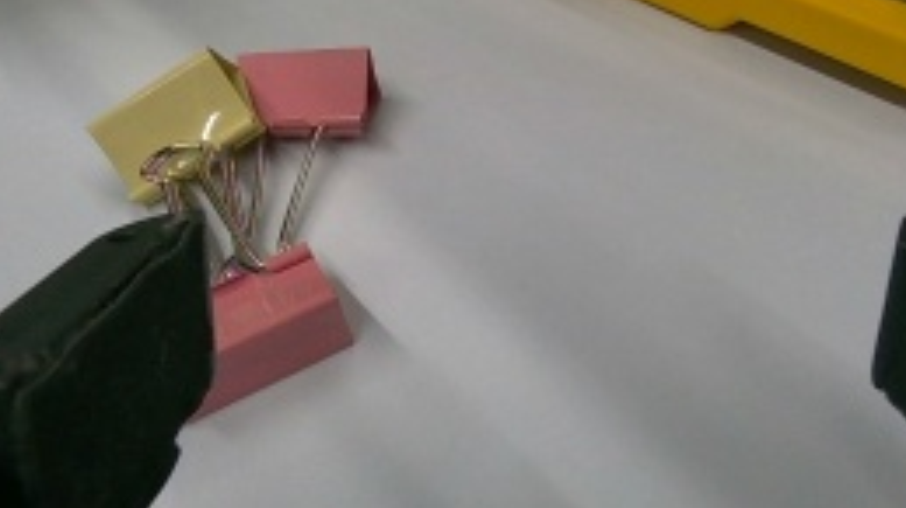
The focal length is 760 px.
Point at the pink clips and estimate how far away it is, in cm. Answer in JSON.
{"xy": [271, 331], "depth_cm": 16.4}
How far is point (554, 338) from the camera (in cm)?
17.4
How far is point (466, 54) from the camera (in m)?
0.25
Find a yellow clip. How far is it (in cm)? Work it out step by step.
Location: (180, 117)
Edges: (114, 168), (244, 85)
Apparent size = sqrt((244 - 114)**2 + (168 - 85)**2) = 154 px
Physical size ~ 4.3 cm
Depth = focal length * physical size / apparent size = 760 * 4.3 / 154 = 21.2 cm
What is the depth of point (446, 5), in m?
0.28
